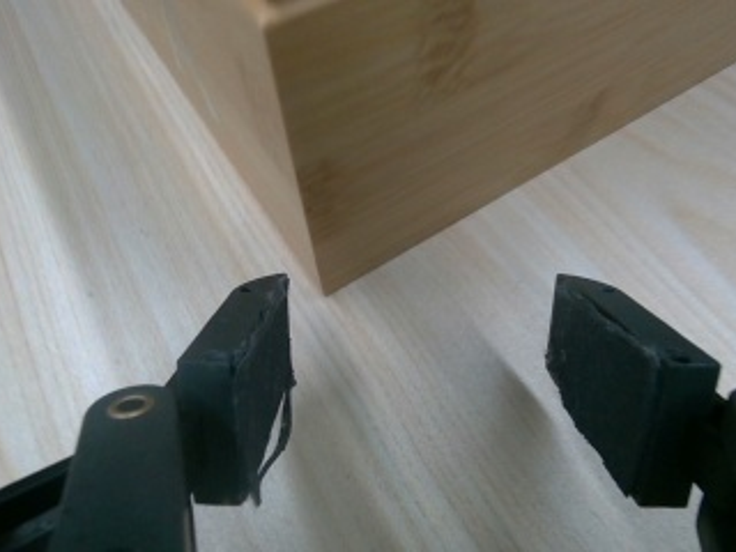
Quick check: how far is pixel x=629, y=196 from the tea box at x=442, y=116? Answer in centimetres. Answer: 7.4 cm
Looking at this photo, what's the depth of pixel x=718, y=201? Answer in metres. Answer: 0.138 m
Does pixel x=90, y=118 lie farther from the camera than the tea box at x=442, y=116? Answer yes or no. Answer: yes
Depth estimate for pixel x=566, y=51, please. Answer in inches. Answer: 4.1 in
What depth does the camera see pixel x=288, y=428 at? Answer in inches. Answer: 4.4 in
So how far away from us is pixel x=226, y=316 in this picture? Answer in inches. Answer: 3.0 in
